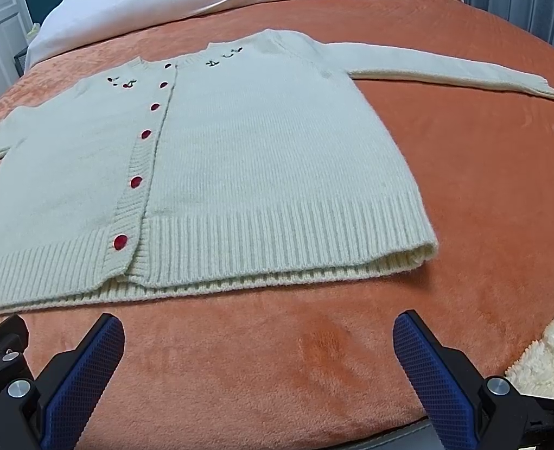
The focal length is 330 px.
Q1. Check: point <401, 239> nearer than 0.1 meters to camera? Write 1 for yes and 0 for no.
A1. 0

Q2. Point <486, 59> — depth?
A2. Its depth is about 0.522 meters.

Q3. Find the real distance, not the image one, between point <401, 239> and point <396, 367>.
A3. They're about 0.083 meters apart.

Q4. Give me the range from the camera to point <326, 233>.
A4. Looks like 0.238 meters.

Q5. the depth at point <355, 290>?
A5. Depth: 0.216 meters.

Q6. which is deeper point <396, 367> or point <44, 402>
A6. Point <396, 367> is further.

Q7. Work out how far point <404, 117> is from the camera's viewpoint.
A7. 0.361 meters.

